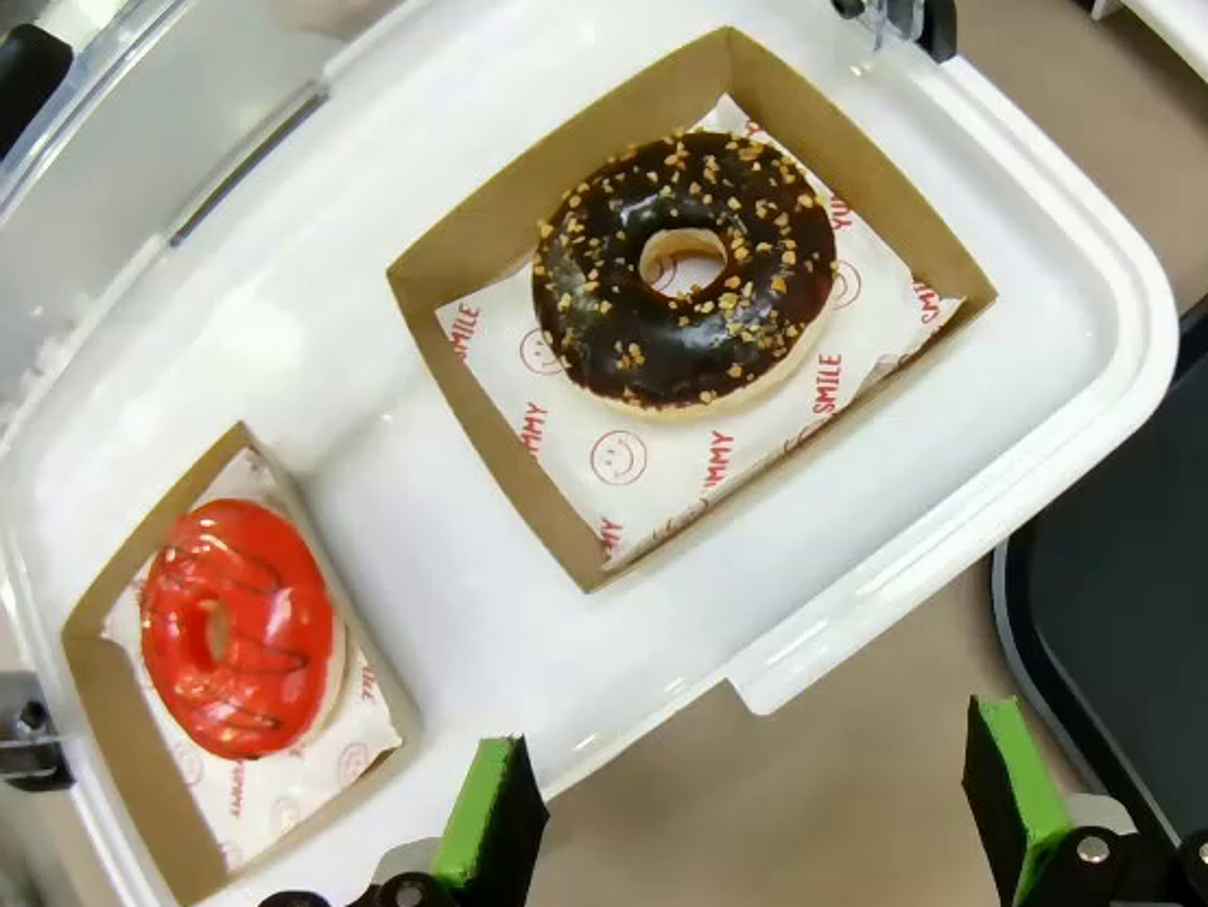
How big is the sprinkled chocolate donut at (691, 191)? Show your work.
Real size ≈ 8.9 cm
Edges: (539, 322), (831, 229)
Apparent size = sqrt((831 - 539)^2 + (322 - 229)^2) = 306 px
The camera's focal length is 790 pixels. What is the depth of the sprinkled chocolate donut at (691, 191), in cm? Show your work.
Depth = focal length * real size / apparent size = 790 * 8.9 / 306 = 23.0 cm
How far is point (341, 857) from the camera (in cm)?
25.2
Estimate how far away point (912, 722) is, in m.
0.233
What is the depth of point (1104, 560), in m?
0.225
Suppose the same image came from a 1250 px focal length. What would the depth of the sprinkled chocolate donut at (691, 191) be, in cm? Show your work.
Depth = focal length * real size / apparent size = 1250 * 8.9 / 306 = 36.4 cm
